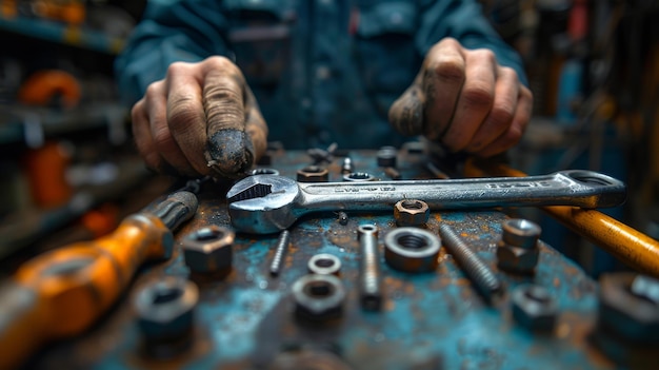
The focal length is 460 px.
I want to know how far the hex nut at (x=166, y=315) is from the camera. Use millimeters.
186 millimeters

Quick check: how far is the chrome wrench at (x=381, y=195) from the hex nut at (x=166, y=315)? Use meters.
0.161 meters

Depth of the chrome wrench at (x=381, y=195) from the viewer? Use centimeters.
30.4 centimeters

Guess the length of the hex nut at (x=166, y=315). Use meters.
0.033 meters

